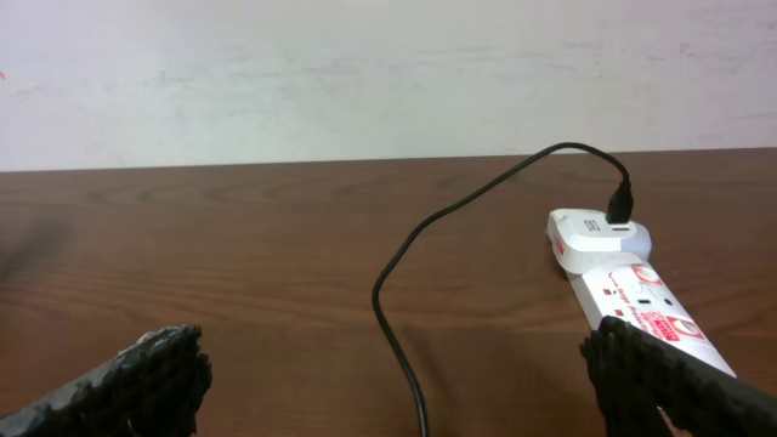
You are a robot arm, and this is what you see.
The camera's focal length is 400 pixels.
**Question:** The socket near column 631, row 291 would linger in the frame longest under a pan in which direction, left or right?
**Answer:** right

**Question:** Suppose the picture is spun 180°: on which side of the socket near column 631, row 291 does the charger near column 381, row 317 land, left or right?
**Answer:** right

